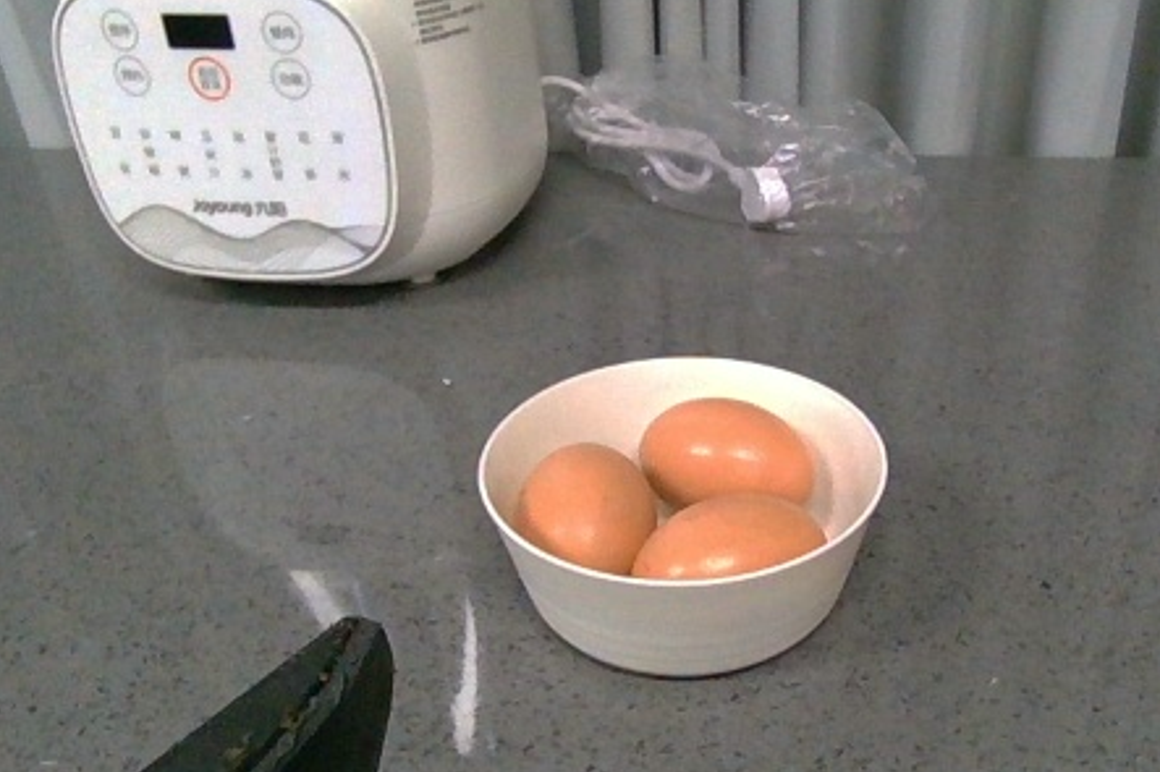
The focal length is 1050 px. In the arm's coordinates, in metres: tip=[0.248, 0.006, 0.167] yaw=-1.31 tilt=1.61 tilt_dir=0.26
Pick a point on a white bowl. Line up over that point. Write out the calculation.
White bowl: pixel (640, 624)
Where the gripper would land: below the picture
Error right in the picture ≈ -0.029 m
Error up in the picture ≈ 0.138 m
Picture right, in the arm's axes = (cos(yaw), sin(yaw)) = (cos(-1.31), sin(-1.31)) = (0.258, -0.966)
Picture up, in the arm's axes = (-sin(yaw), cos(yaw)) = (0.966, 0.258)
Move = error right * picture right + error up * picture up = -0.029 * (0.258, -0.966) + 0.138 * (0.966, 0.258) = (0.126, 0.064) m
Goal = tip + move = (0.248, 0.006) + (0.126, 0.064) = (0.374, 0.070) m
Length of the move = sqrt(0.126^2 + 0.064^2) = 0.141 m
Lined up already (within 0.02 m)? 0.141 >= 0.02, so no
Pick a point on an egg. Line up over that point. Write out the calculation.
Egg: pixel (587, 503)
Where the gripper would land: below the picture
Error right in the picture ≈ -0.046 m
Error up in the picture ≈ 0.174 m
Picture right, in the arm's axes = (cos(yaw), sin(yaw)) = (cos(-1.31), sin(-1.31)) = (0.258, -0.966)
Picture up, in the arm's axes = (-sin(yaw), cos(yaw)) = (0.966, 0.258)
Move = error right * picture right + error up * picture up = -0.046 * (0.258, -0.966) + 0.174 * (0.966, 0.258) = (0.156, 0.089) m
Goal = tip + move = (0.248, 0.006) + (0.156, 0.089) = (0.404, 0.095) m
Length of the move = sqrt(0.156^2 + 0.089^2) = 0.180 m
Lined up already (within 0.02 m)? 0.180 >= 0.02, so no
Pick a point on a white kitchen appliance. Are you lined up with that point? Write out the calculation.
White kitchen appliance: pixel (297, 58)
Where the gripper would land: below the picture
Error right in the picture ≈ -0.181 m
Error up in the picture ≈ 0.376 m
Picture right, in the arm's axes = (cos(yaw), sin(yaw)) = (cos(-1.31), sin(-1.31)) = (0.258, -0.966)
Picture up, in the arm's axes = (-sin(yaw), cos(yaw)) = (0.966, 0.258)
Move = error right * picture right + error up * picture up = -0.181 * (0.258, -0.966) + 0.376 * (0.966, 0.258) = (0.317, 0.272) m
Goal = tip + move = (0.248, 0.006) + (0.317, 0.272) = (0.565, 0.278) m
Length of the move = sqrt(0.317^2 + 0.272^2) = 0.418 m
Lined up (within 0.02 m)? 0.418 >= 0.02, so no
